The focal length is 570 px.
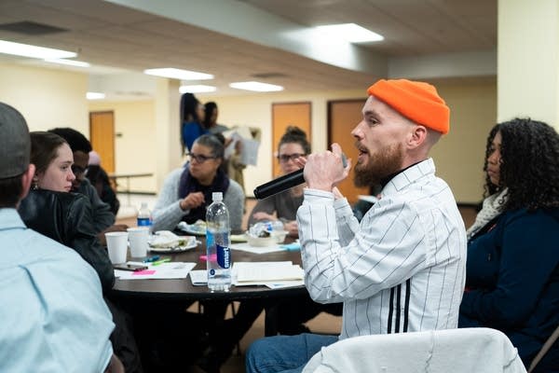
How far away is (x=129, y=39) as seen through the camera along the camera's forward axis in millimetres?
6070

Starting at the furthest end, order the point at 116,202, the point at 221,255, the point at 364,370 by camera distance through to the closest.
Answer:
the point at 116,202, the point at 221,255, the point at 364,370

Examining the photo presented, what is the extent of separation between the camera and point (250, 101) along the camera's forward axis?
13.5 m

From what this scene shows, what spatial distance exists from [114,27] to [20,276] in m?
5.03

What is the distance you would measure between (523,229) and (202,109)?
416 centimetres

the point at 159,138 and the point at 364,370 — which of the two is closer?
the point at 364,370

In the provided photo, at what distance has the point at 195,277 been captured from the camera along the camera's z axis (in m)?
2.09

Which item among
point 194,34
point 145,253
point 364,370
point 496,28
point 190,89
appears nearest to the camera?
point 364,370

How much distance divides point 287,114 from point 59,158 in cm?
1120

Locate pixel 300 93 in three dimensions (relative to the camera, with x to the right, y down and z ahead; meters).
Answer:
(0.48, -2.10, 12.81)

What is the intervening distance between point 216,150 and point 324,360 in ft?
7.81

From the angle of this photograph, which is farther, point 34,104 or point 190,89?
point 190,89

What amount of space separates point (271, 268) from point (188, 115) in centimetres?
354

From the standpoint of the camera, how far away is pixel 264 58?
24.3ft

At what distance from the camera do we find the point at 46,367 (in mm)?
895

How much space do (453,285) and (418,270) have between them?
0.38ft

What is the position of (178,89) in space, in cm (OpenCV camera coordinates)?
(-180, -172, 1007)

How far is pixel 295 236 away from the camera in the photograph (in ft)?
9.95

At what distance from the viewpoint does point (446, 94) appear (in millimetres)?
11250

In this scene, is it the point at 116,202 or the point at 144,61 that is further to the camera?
the point at 144,61

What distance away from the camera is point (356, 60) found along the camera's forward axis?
28.8ft

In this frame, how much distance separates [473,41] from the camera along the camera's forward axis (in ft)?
27.5

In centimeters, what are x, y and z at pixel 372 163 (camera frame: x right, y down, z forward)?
(25, -6, 150)
